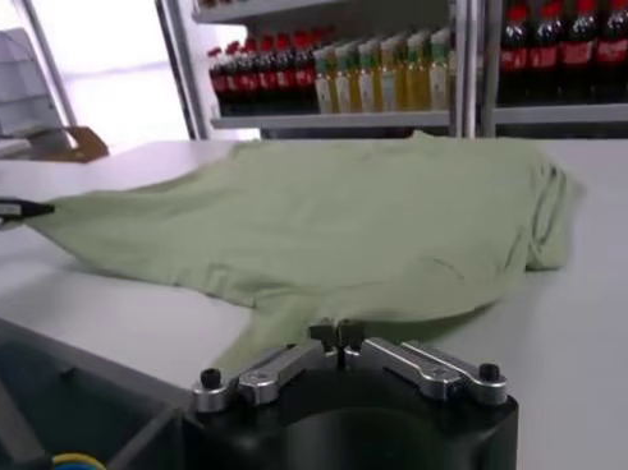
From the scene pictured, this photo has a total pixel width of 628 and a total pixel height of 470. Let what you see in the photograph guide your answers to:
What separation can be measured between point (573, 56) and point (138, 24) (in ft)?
7.516

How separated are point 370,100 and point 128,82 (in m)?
1.980

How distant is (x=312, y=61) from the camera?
1344mm

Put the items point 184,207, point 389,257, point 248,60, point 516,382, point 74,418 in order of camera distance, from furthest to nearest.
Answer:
point 248,60, point 74,418, point 184,207, point 389,257, point 516,382

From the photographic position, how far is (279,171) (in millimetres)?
667

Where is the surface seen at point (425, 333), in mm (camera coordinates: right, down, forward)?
(83, 74, 312)

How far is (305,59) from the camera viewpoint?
134.3 cm

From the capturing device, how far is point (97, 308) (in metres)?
0.419

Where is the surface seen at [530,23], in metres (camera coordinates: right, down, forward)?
(0.537, -0.525, 1.038)

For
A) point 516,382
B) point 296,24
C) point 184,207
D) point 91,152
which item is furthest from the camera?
point 91,152

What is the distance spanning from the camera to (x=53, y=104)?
300.6 cm

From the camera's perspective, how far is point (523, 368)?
276 millimetres

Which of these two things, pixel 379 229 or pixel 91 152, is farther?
pixel 91 152

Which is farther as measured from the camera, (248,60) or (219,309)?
(248,60)

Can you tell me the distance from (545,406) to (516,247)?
0.170 m

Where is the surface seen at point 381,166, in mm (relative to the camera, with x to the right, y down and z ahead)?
(99, -99, 617)

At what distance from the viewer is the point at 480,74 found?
1.022 m

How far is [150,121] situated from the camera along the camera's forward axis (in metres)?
2.728

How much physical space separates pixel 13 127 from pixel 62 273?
10.279 feet

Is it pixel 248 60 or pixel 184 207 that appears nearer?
pixel 184 207

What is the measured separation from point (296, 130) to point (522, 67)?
854mm

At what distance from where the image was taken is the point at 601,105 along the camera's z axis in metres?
0.998

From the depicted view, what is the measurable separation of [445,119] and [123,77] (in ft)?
7.329
